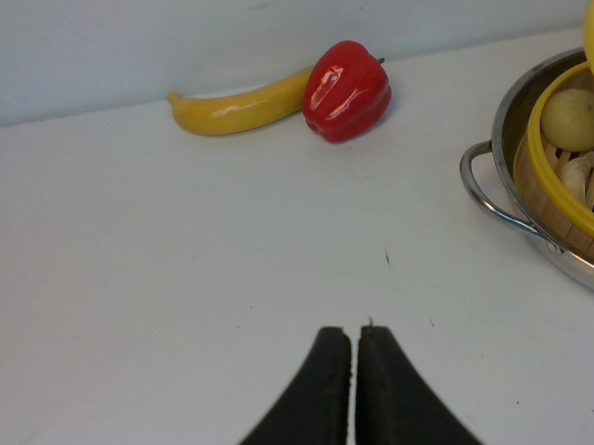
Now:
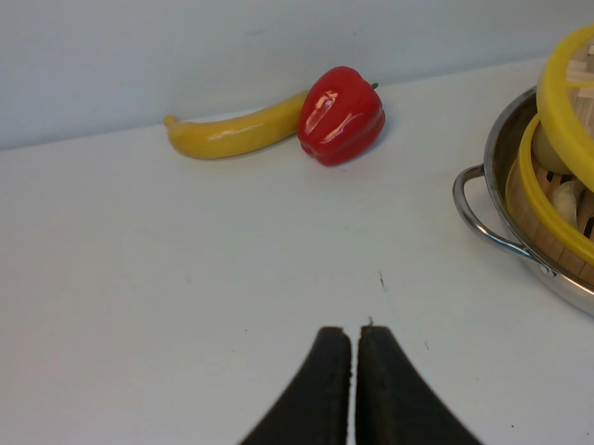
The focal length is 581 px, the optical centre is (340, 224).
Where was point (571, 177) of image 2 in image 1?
[580, 152]
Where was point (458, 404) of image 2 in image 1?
[463, 380]
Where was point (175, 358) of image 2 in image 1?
[180, 334]
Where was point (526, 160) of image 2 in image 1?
[535, 136]
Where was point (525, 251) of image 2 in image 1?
[532, 227]
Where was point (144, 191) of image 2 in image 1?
[148, 168]
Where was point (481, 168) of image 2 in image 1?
[489, 144]
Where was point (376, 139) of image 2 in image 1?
[383, 115]
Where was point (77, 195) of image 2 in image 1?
[81, 172]
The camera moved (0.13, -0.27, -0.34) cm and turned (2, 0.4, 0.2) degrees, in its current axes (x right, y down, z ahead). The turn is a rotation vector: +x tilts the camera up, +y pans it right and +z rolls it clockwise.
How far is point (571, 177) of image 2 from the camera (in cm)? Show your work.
Match in image 1: (580, 152)
Lens distortion: small
Without the rotation = (580, 152) rotated by (-2, -0.4, -0.2) degrees = (574, 172)
Parallax in y = 172 - 177 = -5 px, too small to triangulate
Depth: about 46.1 cm
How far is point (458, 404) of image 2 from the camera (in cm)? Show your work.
Match in image 1: (463, 380)
Lens distortion: small
Without the rotation = (463, 380) rotated by (-2, -0.4, -0.2) degrees = (461, 401)
Parallax in x = 461 - 458 = 3 px, too small to triangulate
Depth: about 41.8 cm
